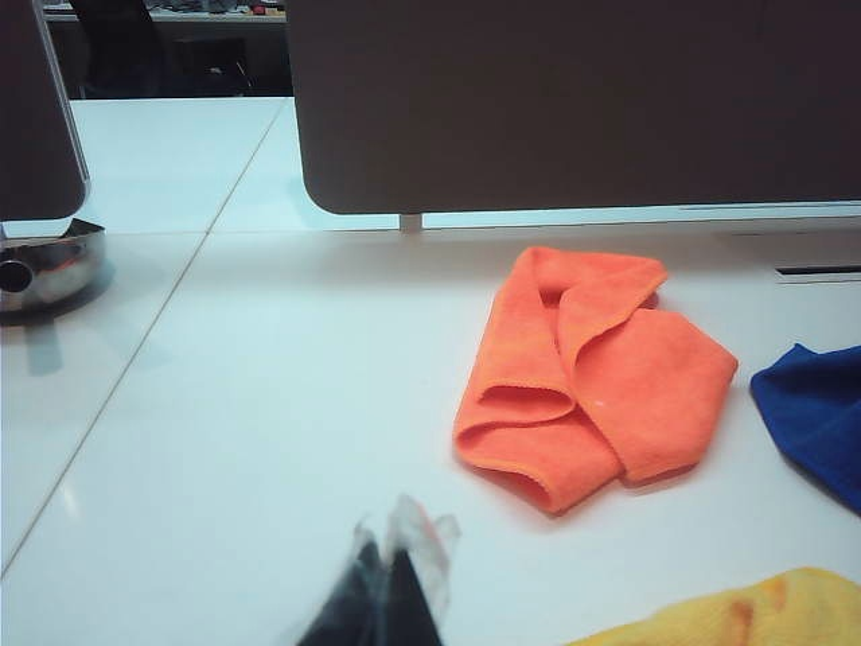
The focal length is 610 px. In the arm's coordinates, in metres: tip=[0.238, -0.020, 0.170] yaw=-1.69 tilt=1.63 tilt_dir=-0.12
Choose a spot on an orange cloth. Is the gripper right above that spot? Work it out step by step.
Orange cloth: at (593, 389)
Spot straight below the gripper: below the picture
Gap right in the picture ≈ 0.095 m
Gap up in the picture ≈ 0.244 m
Picture right, in the arm's axes = (cos(yaw), sin(yaw)) = (cos(-1.69), sin(-1.69)) = (-0.119, -0.993)
Picture up, in the arm's axes = (-sin(yaw), cos(yaw)) = (0.993, -0.119)
Move = gap right · picture right + gap up · picture up = 0.095 · (-0.119, -0.993) + 0.244 · (0.993, -0.119) = (0.231, -0.123) m
New position = tip + move = (0.238, -0.020) + (0.231, -0.123) = (0.469, -0.143) m
Length of the move = √(0.231² + (-0.123)²) = 0.262 m
Lined up (within 0.02 m)? 0.262 ≥ 0.02, so no
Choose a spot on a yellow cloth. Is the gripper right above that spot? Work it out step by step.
Yellow cloth: at (805, 606)
Spot straight below the gripper: below the picture
Gap right in the picture ≈ 0.135 m
Gap up in the picture ≈ 0.085 m
Picture right, in the arm's axes = (cos(yaw), sin(yaw)) = (cos(-1.69), sin(-1.69)) = (-0.119, -0.993)
Picture up, in the arm's axes = (-sin(yaw), cos(yaw)) = (0.993, -0.119)
Move = gap right · picture right + gap up · picture up = 0.135 · (-0.119, -0.993) + 0.085 · (0.993, -0.119) = (0.068, -0.144) m
New position = tip + move = (0.238, -0.020) + (0.068, -0.144) = (0.306, -0.164) m
Length of the move = √(0.068² + (-0.144)²) = 0.159 m
Lined up (within 0.02 m)? 0.159 ≥ 0.02, so no
